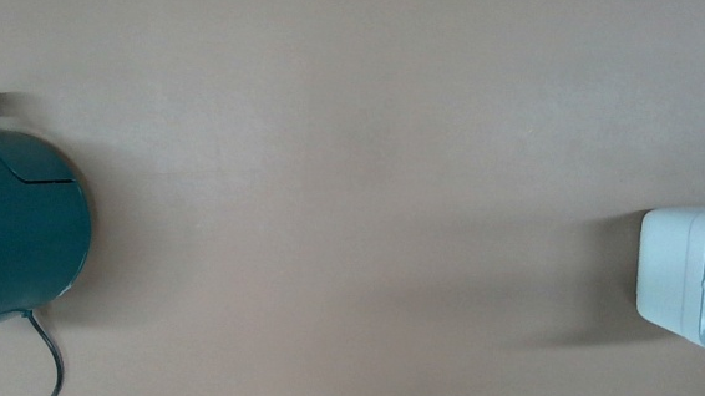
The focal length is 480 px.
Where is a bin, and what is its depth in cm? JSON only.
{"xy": [675, 275], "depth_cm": 53.0}
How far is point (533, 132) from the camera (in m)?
0.589
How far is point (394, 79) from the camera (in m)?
0.584
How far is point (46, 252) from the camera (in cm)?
53.7
